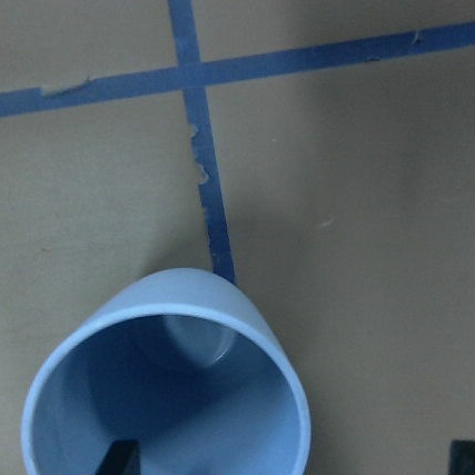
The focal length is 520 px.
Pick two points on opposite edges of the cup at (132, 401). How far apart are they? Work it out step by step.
Real size ≈ 7.5 cm
Edges: (26, 401), (307, 401)
Size in the image = 307 - 26 = 281 px
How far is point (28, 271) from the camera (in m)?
0.233
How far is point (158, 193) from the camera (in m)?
0.231
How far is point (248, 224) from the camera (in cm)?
23.7
